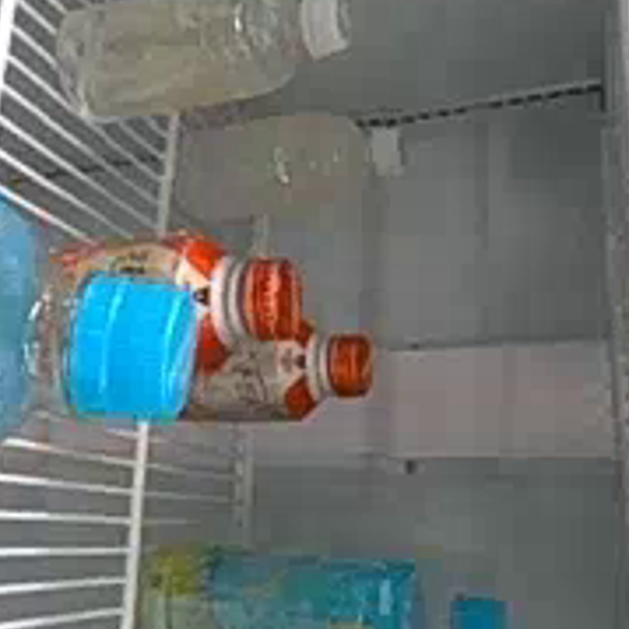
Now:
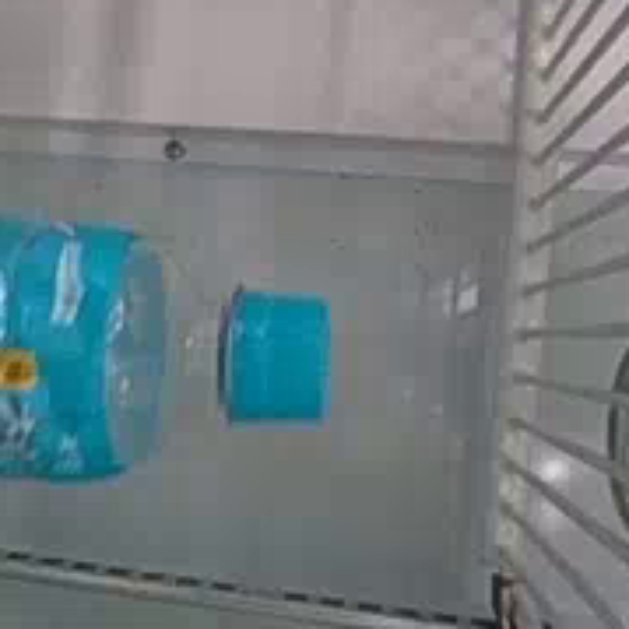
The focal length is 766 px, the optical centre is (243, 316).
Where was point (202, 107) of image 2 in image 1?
[429, 445]
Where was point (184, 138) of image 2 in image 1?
[420, 463]
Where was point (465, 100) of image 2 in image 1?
[587, 433]
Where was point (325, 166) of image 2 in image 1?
[507, 474]
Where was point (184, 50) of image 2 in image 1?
[415, 413]
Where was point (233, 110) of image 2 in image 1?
[448, 446]
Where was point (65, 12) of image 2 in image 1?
hidden
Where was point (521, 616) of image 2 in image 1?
out of view
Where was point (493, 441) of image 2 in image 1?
out of view
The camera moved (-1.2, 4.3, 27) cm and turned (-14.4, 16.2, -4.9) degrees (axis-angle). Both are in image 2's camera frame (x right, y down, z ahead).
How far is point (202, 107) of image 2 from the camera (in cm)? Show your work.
Match in image 1: (429, 445)
Lens distortion: small
Without the rotation = (429, 445) rotated by (14.4, -16.2, 4.9) degrees = (204, 255)
Disparity in y = 255 - 107 = 148 px
Pixels from centre = 255 - 316 = -61 px
Depth = (focal length × move down - pixels from centre × move ahead) / disparity = (766 × 4.3 - (-61) × 27) / 148 = (3293.8 - (-1647)) / 148 = 4940.8 / 148 = 33.4 cm
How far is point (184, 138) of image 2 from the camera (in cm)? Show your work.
Match in image 1: (420, 463)
Lens distortion: small
Without the rotation = (420, 463) rotated by (14.4, -16.2, 4.9) degrees = (194, 271)
Disparity in y = 271 - 138 = 133 px
Pixels from centre = 271 - 316 = -45 px
Depth = (focal length × move down - pixels from centre × move ahead) / disparity = (766 × 4.3 - (-45) × 27) / 133 = (3293.8 - (-1215)) / 133 = 4508.8 / 133 = 33.9 cm
